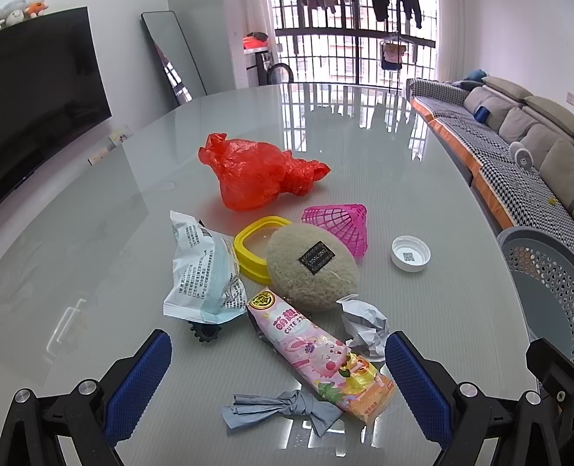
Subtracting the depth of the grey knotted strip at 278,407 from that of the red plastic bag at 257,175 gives 10.4 cm.
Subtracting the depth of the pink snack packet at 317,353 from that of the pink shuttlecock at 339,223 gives 8.7 cm.
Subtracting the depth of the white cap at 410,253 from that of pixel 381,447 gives -12.3 cm.
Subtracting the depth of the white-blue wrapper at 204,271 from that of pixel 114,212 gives 16.5 cm.
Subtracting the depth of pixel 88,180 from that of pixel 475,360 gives -32.3 cm.
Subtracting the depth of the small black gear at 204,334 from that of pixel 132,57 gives 118.3 cm.
